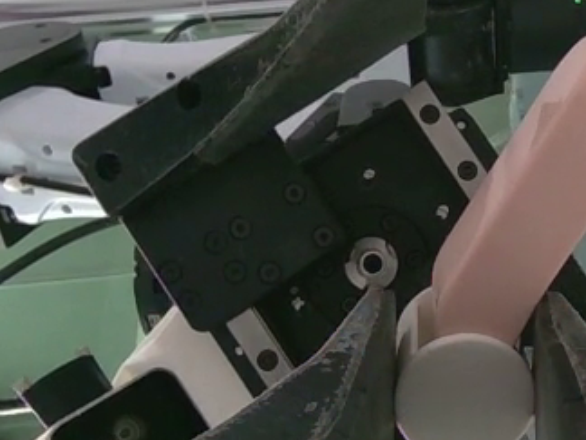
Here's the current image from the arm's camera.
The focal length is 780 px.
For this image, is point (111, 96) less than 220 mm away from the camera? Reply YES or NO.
NO.
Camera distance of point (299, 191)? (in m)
0.226 m.
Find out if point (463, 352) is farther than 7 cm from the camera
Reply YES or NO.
YES.
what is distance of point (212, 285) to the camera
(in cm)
22.9 cm.
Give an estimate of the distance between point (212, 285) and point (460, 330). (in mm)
107 mm.
